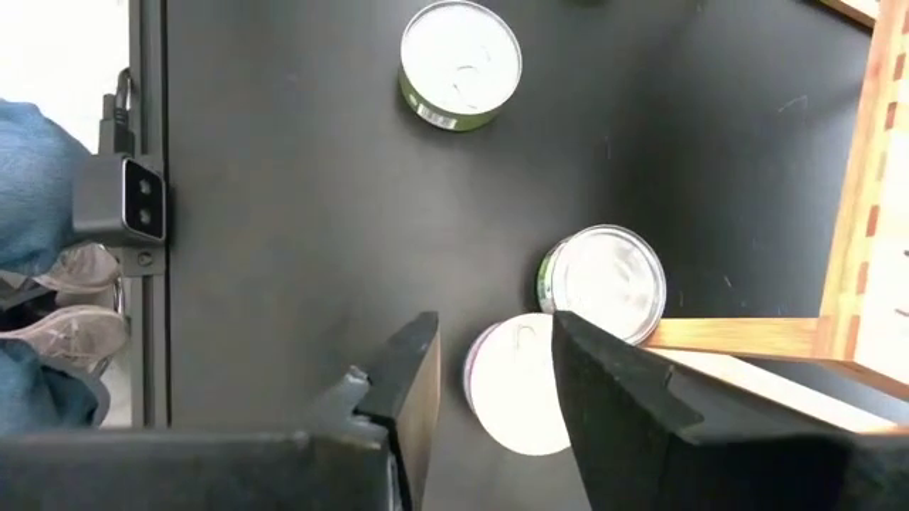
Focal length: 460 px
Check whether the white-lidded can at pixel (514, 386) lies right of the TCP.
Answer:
Yes
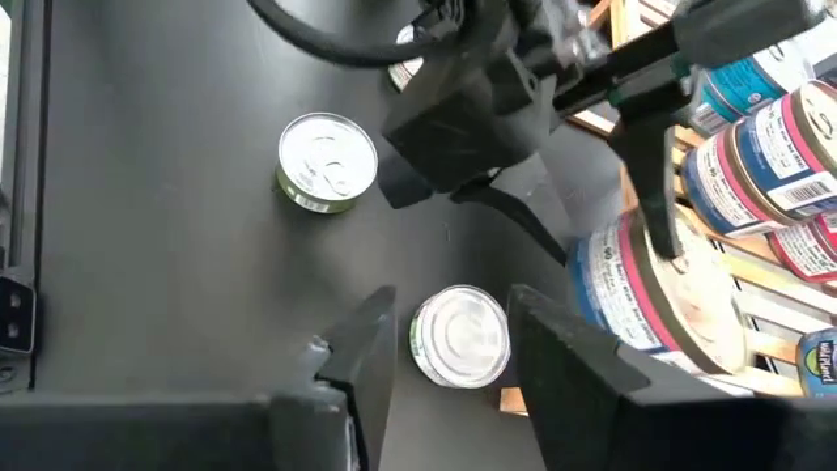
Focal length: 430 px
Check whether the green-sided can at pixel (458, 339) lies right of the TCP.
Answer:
Yes
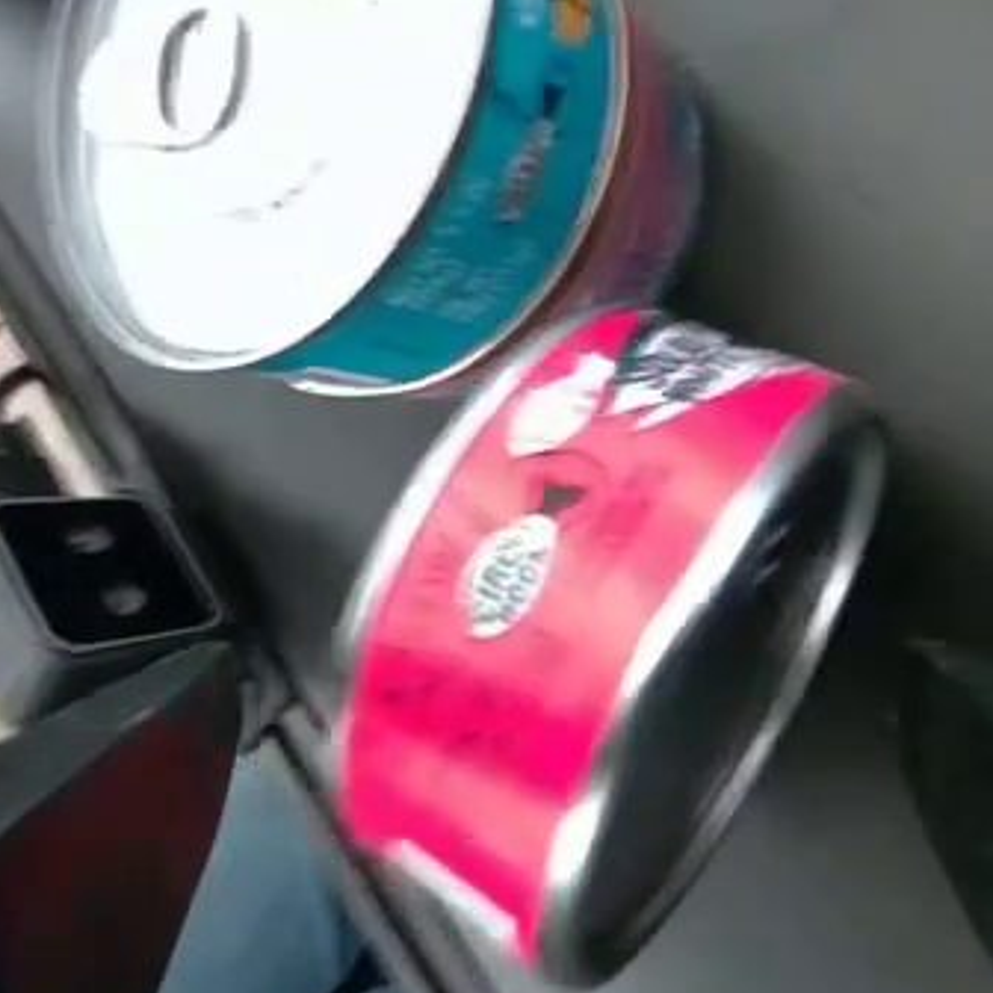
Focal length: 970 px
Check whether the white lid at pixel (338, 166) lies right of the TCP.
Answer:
No
